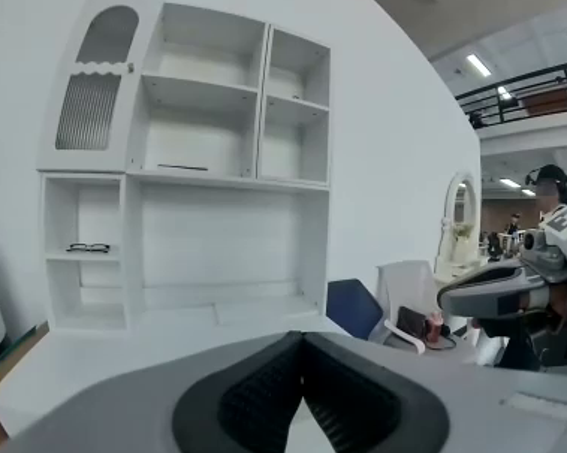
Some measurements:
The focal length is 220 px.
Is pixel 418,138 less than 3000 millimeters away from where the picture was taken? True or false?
true
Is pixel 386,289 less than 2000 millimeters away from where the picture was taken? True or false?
true
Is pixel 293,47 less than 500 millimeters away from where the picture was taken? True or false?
false
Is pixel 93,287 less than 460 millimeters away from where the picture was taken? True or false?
false
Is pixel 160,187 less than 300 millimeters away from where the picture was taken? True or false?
false
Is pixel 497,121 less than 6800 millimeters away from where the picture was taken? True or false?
true
